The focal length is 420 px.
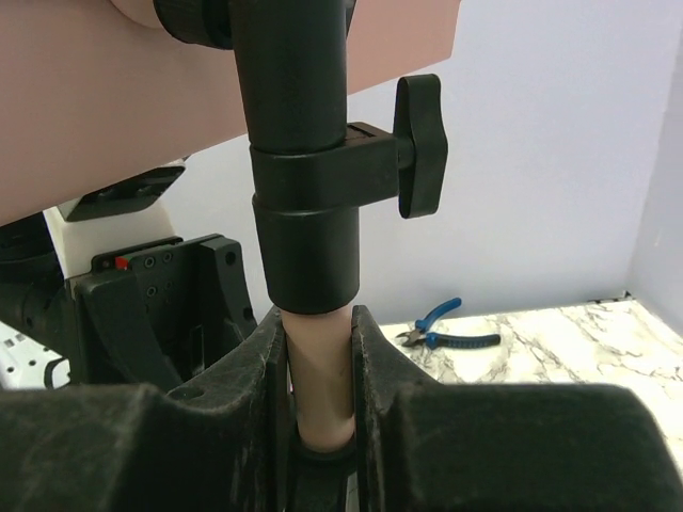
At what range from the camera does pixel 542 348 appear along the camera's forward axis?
0.611 metres

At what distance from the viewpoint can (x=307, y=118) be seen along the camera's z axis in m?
0.085

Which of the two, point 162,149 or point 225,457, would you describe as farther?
point 162,149

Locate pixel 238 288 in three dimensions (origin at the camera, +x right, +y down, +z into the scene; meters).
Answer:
(-0.057, 0.016, 0.224)

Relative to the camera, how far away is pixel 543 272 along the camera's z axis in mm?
707

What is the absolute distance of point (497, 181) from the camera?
0.632 m

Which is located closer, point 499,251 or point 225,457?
point 225,457

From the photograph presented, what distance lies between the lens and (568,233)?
2.209 feet

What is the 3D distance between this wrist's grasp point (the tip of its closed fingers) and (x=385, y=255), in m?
0.545

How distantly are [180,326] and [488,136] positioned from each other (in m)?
0.525

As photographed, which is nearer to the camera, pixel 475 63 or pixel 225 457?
pixel 225 457

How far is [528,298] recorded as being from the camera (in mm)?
730

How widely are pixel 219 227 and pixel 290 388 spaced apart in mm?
579

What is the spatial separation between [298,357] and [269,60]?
7.5cm

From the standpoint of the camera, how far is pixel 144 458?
4.3cm

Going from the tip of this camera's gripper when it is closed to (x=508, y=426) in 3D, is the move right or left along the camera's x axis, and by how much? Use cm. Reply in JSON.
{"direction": "right", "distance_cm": 1.8}

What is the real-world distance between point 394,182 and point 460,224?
58.9 cm

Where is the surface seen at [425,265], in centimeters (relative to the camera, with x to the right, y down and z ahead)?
(13.4, 1.0, 69.7)

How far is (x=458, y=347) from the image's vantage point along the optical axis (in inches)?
24.84

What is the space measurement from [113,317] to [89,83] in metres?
0.098

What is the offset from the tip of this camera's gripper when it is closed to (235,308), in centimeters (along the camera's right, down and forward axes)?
(-5.2, 0.7, 7.0)

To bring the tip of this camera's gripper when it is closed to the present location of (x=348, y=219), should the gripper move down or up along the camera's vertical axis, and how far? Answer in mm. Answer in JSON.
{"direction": "up", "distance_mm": 29}

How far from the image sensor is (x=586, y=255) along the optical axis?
69.4 cm

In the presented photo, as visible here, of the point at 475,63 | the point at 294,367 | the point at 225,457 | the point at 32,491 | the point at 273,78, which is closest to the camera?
the point at 32,491

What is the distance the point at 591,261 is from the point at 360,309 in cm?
69.9

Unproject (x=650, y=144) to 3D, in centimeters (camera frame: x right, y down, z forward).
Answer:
(45.0, -16.9, 60.8)

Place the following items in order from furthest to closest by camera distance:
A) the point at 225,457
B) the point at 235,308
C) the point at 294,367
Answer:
the point at 235,308, the point at 294,367, the point at 225,457
